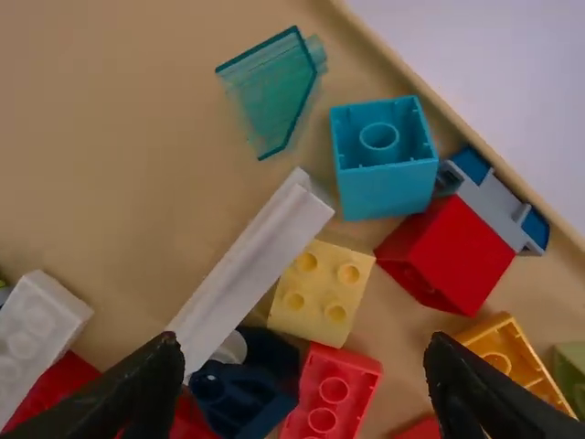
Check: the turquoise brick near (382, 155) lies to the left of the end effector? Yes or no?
No
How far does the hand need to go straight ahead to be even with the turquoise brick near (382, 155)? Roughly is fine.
Something like 5 centimeters.
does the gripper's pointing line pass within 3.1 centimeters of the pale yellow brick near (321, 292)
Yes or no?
Yes
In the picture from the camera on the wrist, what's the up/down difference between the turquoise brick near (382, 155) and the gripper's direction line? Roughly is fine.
A correction of 4 centimeters up.
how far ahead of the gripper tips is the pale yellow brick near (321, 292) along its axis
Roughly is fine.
Around 4 centimeters to go.
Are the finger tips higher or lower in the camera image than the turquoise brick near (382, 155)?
The finger tips are lower in the camera image.
